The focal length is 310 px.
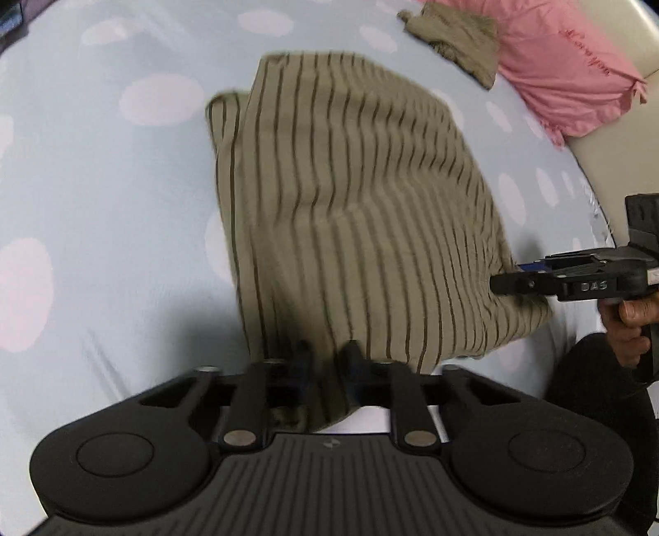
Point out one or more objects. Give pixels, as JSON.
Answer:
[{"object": "pink garment", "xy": [568, 69]}]

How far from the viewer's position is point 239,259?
0.156 metres

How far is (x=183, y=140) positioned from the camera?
190 millimetres

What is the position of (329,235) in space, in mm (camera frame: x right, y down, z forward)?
(-3, -20, 163)

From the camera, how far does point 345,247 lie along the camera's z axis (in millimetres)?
165

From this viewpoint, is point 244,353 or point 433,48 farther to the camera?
point 433,48

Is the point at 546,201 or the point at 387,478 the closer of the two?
the point at 387,478

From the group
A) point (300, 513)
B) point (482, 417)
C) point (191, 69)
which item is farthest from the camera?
point (191, 69)

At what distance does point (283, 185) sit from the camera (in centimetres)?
16.0

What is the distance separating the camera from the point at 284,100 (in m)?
0.169

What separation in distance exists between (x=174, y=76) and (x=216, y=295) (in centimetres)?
19.8

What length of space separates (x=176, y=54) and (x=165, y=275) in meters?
0.217

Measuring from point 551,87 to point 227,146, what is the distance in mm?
670

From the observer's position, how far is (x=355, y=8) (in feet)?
1.171

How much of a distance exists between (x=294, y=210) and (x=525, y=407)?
0.454 ft

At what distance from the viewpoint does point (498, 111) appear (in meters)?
0.414

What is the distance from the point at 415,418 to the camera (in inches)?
2.61

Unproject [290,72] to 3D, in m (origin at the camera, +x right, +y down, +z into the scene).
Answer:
(-0.029, -0.132, 0.172)
